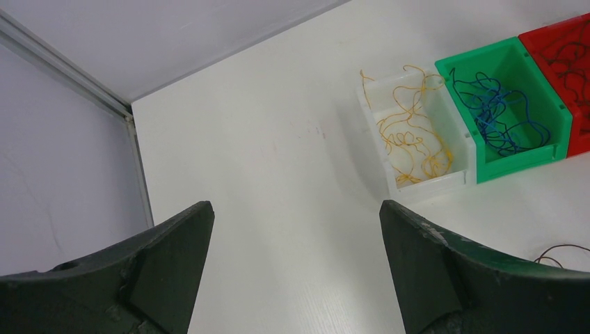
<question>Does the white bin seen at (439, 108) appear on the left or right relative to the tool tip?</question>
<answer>right</answer>
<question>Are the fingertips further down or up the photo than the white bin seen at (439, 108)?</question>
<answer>down</answer>
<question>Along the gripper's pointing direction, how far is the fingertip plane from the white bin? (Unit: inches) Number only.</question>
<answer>10.4</answer>
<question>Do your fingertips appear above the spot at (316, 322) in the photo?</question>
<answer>yes</answer>
